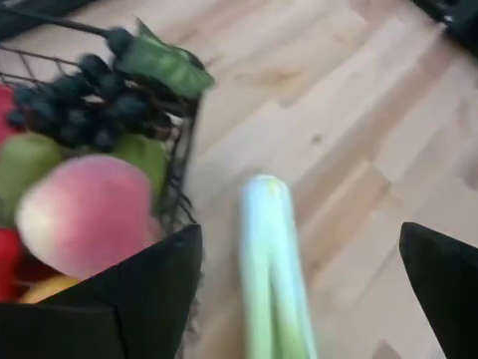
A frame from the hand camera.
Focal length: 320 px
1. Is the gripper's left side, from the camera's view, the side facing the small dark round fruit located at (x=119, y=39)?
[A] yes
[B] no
A
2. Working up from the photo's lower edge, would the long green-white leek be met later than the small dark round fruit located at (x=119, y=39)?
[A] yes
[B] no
B
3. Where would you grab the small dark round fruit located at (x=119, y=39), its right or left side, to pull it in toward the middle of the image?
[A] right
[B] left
A
